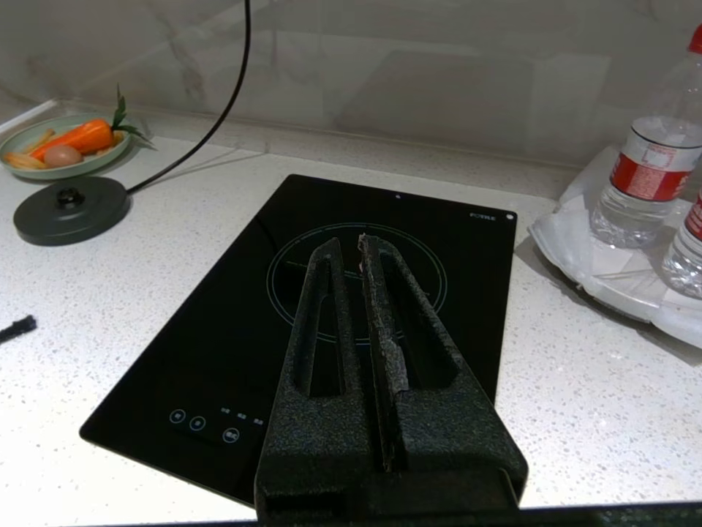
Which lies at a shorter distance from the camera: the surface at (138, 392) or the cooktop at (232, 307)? The surface at (138, 392).
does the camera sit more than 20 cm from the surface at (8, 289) Yes.
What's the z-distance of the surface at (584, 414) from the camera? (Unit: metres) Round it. 0.39 m.
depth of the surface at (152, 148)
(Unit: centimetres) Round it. 73 cm.
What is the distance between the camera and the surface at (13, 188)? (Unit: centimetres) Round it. 65 cm.
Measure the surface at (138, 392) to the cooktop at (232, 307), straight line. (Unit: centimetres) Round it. 12 cm.
